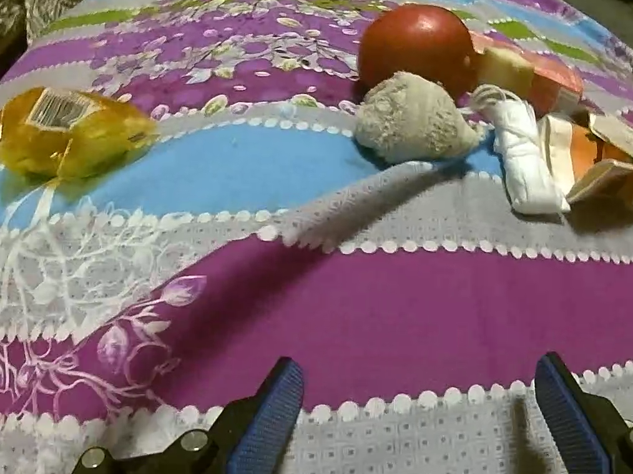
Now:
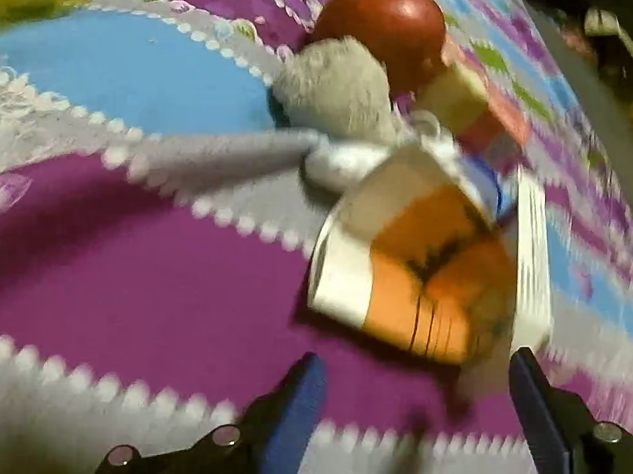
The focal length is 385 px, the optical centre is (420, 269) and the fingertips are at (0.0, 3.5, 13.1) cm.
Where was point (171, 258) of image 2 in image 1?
[343, 294]
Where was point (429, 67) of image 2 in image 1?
[469, 64]
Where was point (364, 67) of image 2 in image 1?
[426, 94]
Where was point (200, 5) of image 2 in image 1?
[256, 99]
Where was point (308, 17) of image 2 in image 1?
[347, 69]
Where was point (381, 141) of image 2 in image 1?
[466, 144]
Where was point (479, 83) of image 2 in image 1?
[517, 57]
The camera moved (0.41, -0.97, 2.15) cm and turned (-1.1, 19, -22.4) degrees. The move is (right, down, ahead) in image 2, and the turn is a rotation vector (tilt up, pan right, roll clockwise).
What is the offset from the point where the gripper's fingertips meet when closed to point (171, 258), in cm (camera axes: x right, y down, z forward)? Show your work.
In image 1: (343, 294)
Lens distortion: significant, but it mostly cancels in the depth
With the camera's turn undone = (343, 294) rotated by (1.1, -19, 22.4) degrees = (196, 227)
Disparity in y = 227 - 258 = -31 px
Pixels from centre = 227 - 269 = -42 px
Depth = (focal length × move down - pixels from centre × move ahead) / disparity = (385 × (-0.97) - (-42) × 2.15) / (-31) = (-373.45 - (-90.3)) / (-31) = -283.15 / (-31) = 9.1 cm
Right of the camera ≈ -7.0 cm
Down from the camera ≈ -0.3 cm
Offset = (right, down, depth) - fingertips = (-7.0, -0.3, 9.1) - (0.0, 3.5, 13.1) = (-7.0, -3.8, -4.0) cm
Between the fingers? no
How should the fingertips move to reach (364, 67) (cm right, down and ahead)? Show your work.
In image 1: (426, 94)
Lens distortion: too large to triangulate
Depth by eye ≈ 14.6 cm
Right of the camera ≈ -2.4 cm
Down from the camera ≈ -8.6 cm
Offset = (right, down, depth) - fingertips = (-2.4, -8.6, 14.6) - (0.0, 3.5, 13.1) = (-2.4, -12.1, 1.5) cm
Between the fingers? no
